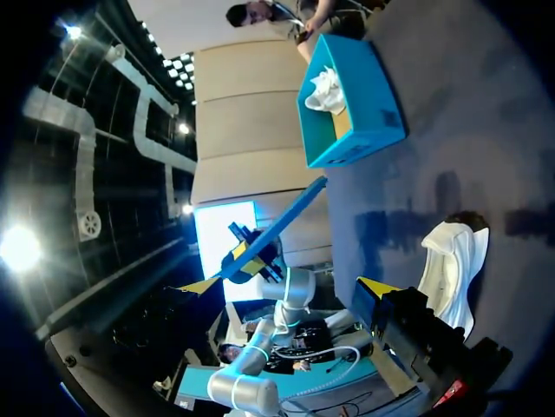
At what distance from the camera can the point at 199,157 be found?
6.821 feet

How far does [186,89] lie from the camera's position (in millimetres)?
3684

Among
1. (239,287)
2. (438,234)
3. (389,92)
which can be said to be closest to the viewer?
(438,234)

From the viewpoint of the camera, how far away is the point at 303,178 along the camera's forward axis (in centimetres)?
199.8

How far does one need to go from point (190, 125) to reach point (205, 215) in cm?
411.3

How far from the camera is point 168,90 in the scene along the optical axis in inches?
138.79

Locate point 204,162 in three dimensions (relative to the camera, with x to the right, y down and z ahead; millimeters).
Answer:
(-1082, -639, 2061)

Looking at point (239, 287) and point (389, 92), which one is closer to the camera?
point (389, 92)

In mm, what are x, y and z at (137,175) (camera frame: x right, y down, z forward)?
(-3645, -901, 3159)

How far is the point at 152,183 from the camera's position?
12.143 ft

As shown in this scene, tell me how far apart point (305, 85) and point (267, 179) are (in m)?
1.48

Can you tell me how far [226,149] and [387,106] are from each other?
2158mm

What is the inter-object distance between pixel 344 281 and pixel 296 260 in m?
1.47

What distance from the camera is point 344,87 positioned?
0.29m

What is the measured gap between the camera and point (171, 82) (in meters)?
3.26

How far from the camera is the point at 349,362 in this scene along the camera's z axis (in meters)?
1.81

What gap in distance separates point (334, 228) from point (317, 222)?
4.083 ft

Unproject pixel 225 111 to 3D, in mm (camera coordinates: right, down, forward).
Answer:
(-843, -1321, 1995)

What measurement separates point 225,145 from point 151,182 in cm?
316.5

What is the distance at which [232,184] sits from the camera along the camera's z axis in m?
1.91

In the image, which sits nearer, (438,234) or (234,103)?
(438,234)

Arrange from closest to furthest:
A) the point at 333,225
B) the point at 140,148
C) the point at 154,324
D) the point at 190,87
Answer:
1. the point at 154,324
2. the point at 333,225
3. the point at 140,148
4. the point at 190,87

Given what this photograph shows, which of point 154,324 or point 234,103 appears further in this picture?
point 234,103
